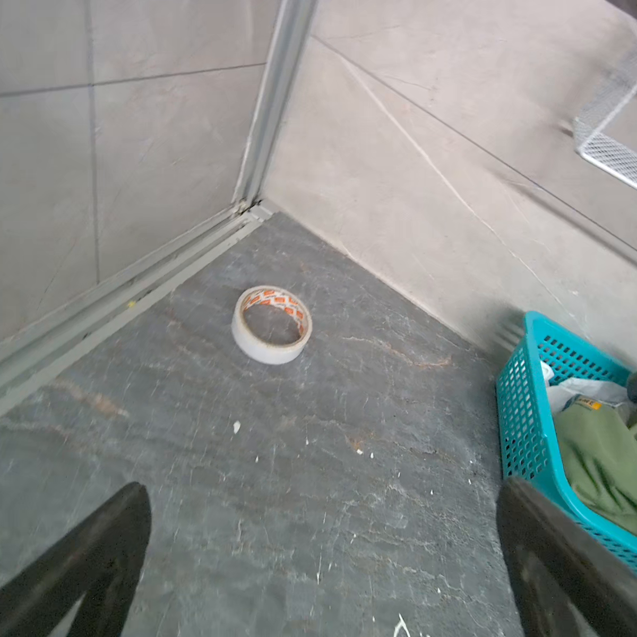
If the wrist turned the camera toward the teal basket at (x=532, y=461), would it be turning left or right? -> right
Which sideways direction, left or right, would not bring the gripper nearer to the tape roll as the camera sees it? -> right
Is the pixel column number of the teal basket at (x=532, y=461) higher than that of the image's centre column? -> yes
